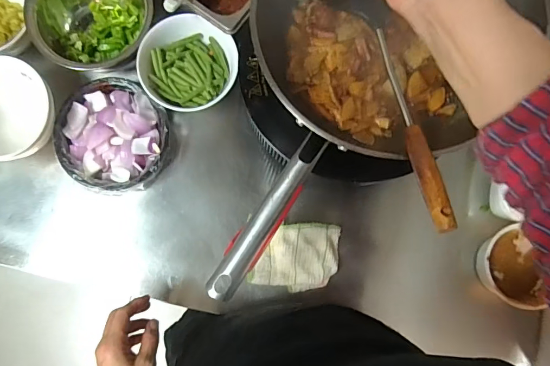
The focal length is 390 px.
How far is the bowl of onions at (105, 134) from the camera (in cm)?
60.4
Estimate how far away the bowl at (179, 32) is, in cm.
57.9
